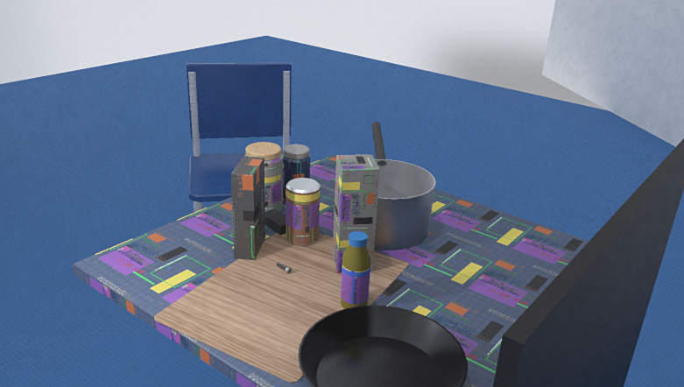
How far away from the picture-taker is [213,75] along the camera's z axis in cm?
253.6

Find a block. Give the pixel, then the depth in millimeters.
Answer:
(276, 221), 1290 millimeters

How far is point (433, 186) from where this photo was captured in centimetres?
125.5

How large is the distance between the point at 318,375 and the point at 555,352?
1.156 feet

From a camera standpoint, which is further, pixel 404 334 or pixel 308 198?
pixel 308 198

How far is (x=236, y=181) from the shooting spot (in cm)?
112.3

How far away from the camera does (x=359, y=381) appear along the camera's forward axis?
90.0 cm

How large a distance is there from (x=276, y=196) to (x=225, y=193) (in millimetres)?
1044

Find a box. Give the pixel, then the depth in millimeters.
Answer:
(355,202), 1104 millimeters

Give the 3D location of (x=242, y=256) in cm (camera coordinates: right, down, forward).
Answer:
(-18.9, 11.9, 118.8)

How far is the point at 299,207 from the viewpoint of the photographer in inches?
47.53

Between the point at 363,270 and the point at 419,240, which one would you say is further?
the point at 419,240

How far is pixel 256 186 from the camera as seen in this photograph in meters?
1.145

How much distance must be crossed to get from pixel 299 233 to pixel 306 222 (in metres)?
0.028

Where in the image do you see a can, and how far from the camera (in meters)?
(302, 211), 1.210 meters

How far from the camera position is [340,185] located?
110.1 cm

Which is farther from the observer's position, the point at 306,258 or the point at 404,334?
the point at 306,258

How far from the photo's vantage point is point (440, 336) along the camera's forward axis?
95.4 cm

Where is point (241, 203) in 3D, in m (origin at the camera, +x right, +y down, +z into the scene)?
(-0.183, 0.018, 1.141)

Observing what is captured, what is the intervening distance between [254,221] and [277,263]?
89mm
